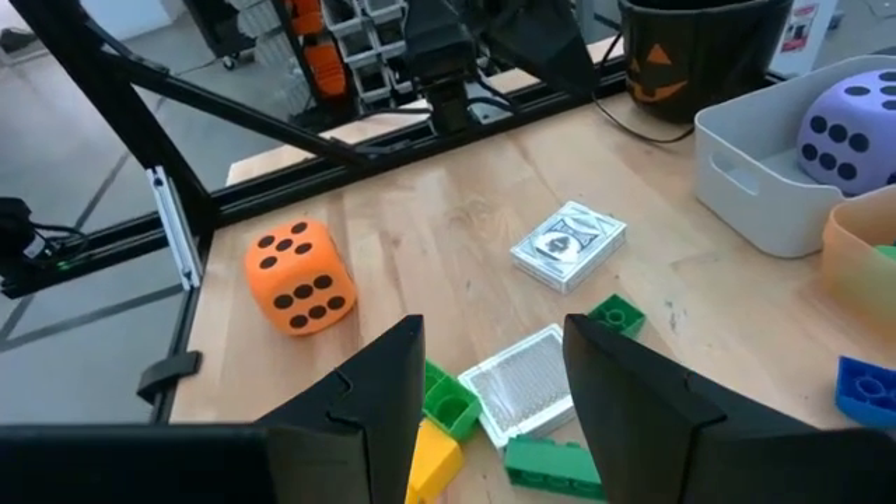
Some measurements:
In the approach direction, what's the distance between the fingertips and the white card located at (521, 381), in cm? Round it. Close to 18 cm.
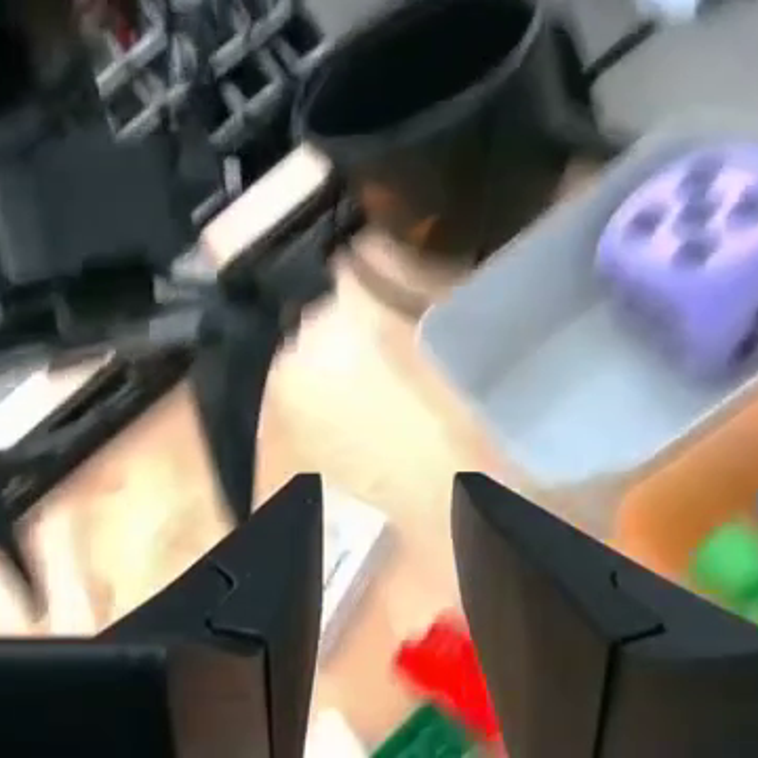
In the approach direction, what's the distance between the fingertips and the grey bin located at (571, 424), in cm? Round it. Close to 26 cm.
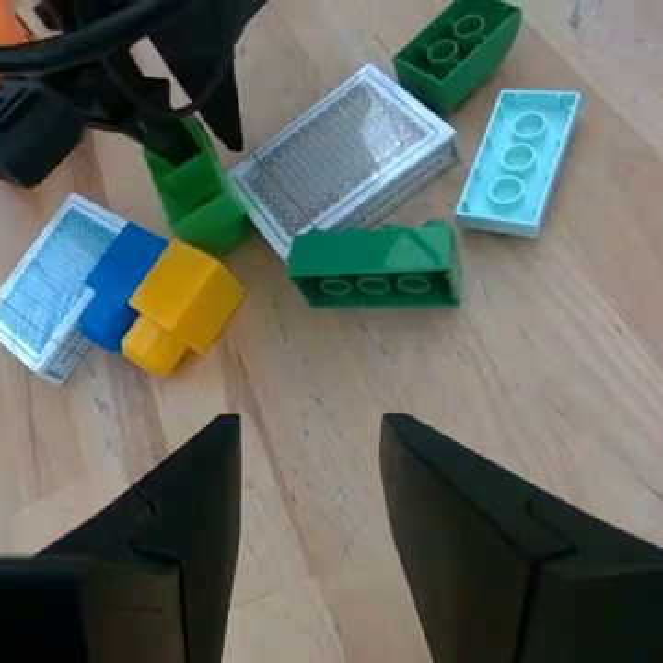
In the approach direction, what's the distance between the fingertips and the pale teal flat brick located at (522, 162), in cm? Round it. Close to 15 cm.
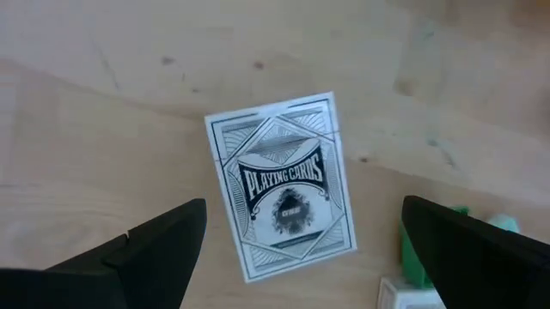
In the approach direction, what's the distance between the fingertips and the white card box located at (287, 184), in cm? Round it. Close to 3 cm.
